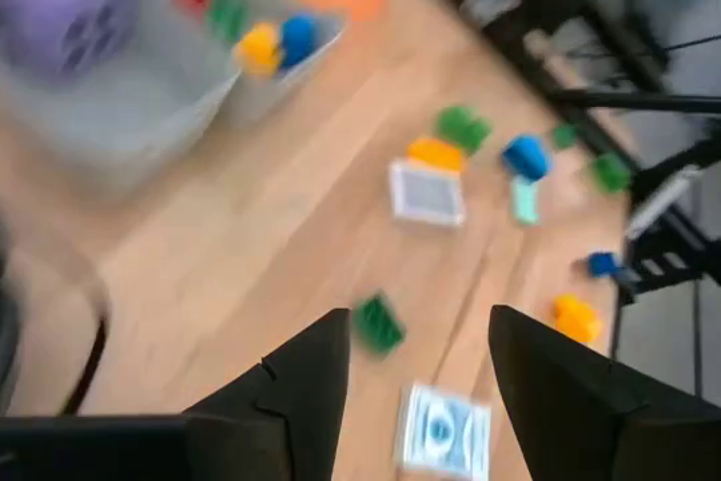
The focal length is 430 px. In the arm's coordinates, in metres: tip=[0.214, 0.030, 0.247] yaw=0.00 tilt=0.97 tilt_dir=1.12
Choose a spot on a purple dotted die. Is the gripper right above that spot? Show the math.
Purple dotted die: at (70, 34)
Going straight down, the gripper lands at: (201, 417)
Offset right in the picture ≈ -0.143 m
Offset up in the picture ≈ 0.235 m
Picture right, in the arm's axes = (cos(yaw), sin(yaw)) = (cos(0.00), sin(0.00)) = (1.000, 0.000)
Picture up, in the arm's axes = (-sin(yaw), cos(yaw)) = (0.000, 1.000)
Move = offset right * picture right + offset up * picture up = -0.143 * (1.000, 0.000) + 0.235 * (0.000, 1.000) = (-0.143, 0.235) m
New position = tip + move = (0.214, 0.030) + (-0.143, 0.235) = (0.071, 0.265) m
Length of the move = sqrt((-0.143)^2 + 0.235^2) = 0.275 m
Lined up (within 0.02 m)? 0.275 >= 0.02, so no
